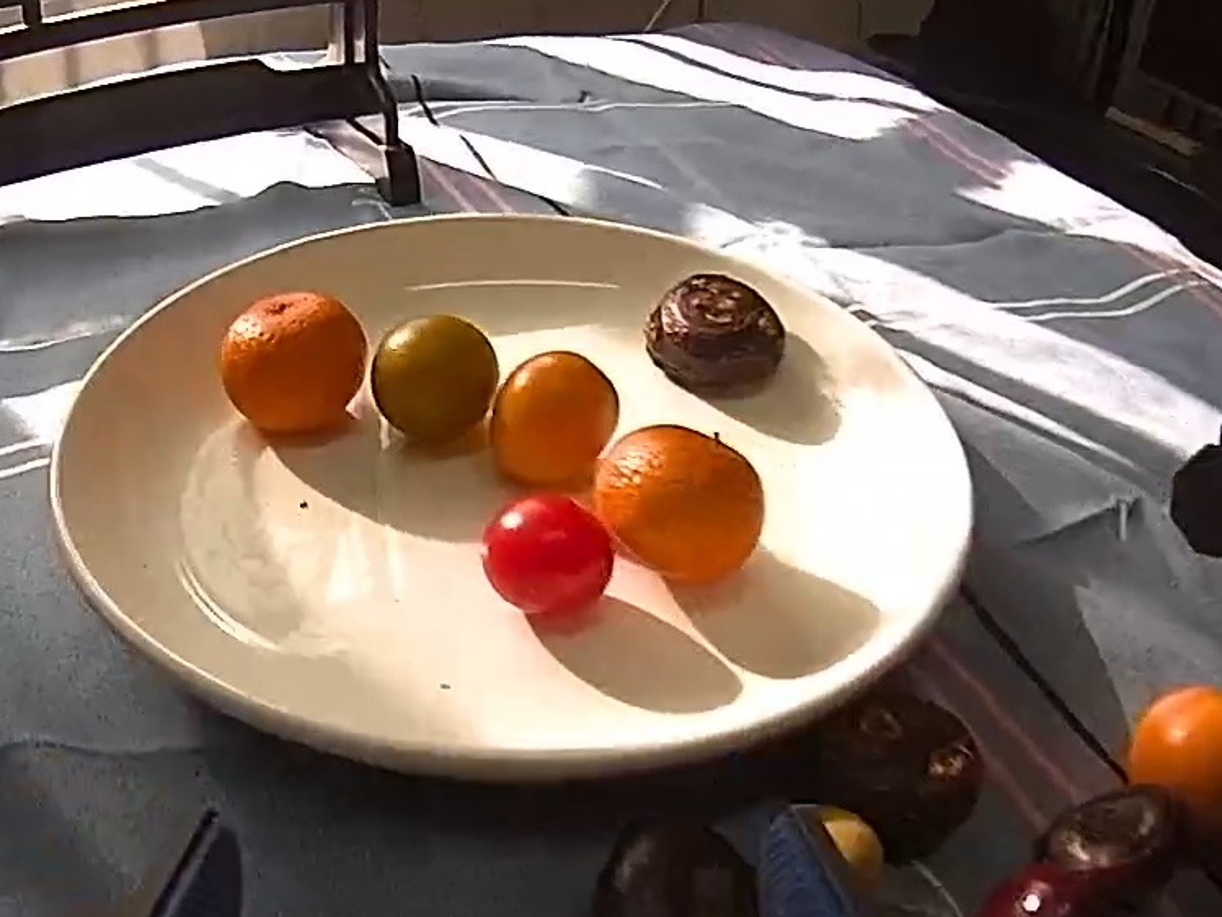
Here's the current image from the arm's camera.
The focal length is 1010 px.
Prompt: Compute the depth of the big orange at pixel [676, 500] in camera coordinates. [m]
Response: It's 0.237 metres away.

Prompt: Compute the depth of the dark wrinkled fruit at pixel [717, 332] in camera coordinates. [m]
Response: It's 0.317 metres away.

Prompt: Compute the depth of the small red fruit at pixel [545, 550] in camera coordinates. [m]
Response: It's 0.238 metres away.

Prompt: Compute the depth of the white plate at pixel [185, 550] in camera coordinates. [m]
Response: It's 0.263 metres away.

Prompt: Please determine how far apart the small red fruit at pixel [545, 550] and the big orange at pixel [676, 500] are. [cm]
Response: Best guess: 3.3 centimetres.

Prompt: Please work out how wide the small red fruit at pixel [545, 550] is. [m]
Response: It measures about 0.032 metres.

